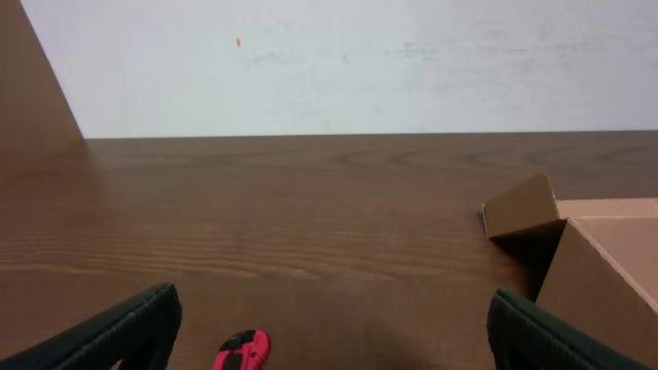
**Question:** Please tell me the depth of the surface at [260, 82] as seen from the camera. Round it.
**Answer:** 0.58 m

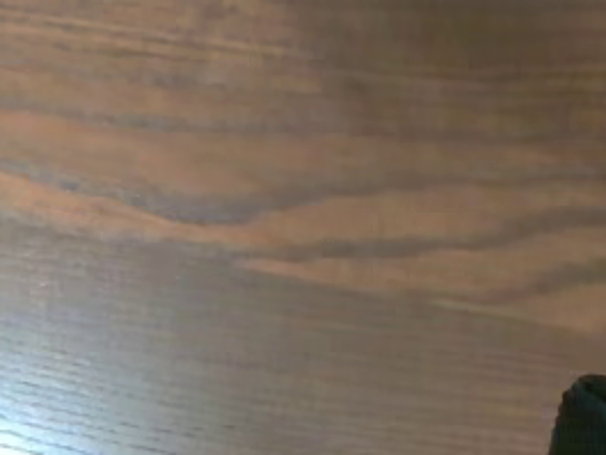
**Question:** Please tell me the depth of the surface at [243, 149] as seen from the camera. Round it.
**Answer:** 0.30 m

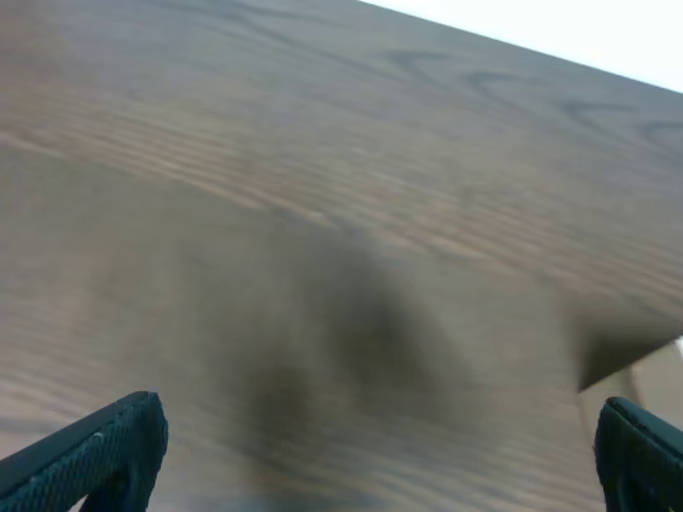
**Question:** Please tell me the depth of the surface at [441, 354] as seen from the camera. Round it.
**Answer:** 0.32 m

